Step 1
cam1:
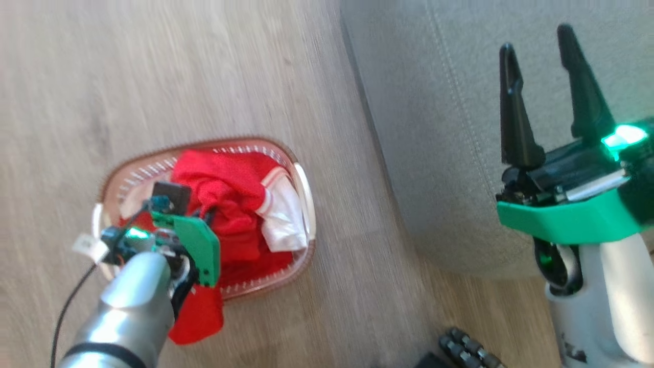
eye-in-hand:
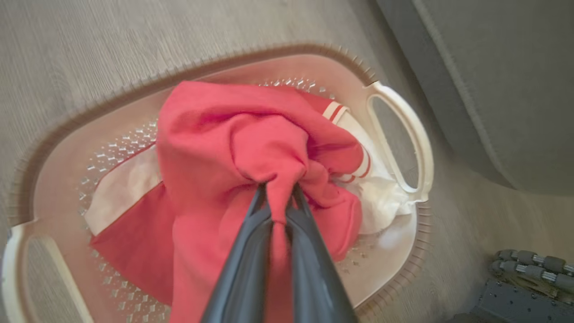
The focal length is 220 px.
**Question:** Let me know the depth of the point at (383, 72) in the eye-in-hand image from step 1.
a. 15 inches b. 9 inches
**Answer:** a

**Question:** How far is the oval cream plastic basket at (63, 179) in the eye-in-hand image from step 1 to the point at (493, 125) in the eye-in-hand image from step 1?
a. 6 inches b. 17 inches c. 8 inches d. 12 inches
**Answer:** b

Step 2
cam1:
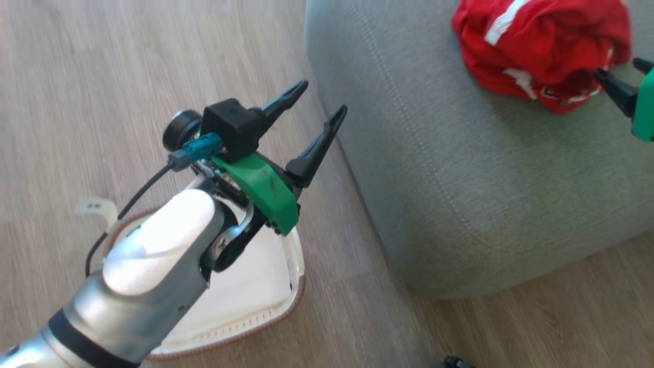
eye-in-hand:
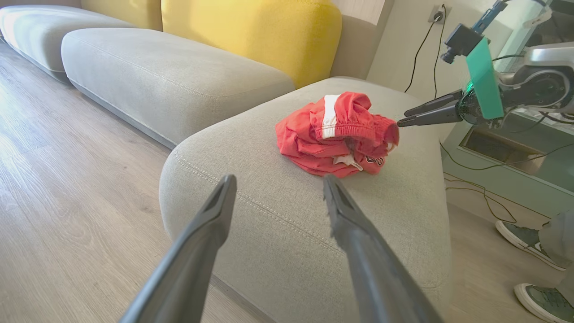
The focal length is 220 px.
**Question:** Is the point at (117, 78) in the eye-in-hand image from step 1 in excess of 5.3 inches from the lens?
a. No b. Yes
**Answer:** b

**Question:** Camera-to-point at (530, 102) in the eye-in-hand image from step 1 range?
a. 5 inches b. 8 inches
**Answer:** b

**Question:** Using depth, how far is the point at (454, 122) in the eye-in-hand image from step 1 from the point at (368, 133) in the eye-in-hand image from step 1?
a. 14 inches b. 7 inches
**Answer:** b

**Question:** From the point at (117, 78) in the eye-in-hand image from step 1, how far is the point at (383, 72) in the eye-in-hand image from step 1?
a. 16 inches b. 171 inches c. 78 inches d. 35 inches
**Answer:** a

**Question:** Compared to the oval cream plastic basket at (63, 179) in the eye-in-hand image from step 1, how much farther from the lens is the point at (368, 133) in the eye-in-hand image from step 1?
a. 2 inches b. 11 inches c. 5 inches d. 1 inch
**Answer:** a

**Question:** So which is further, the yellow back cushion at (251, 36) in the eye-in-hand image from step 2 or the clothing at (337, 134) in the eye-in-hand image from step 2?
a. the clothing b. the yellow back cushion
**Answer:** b

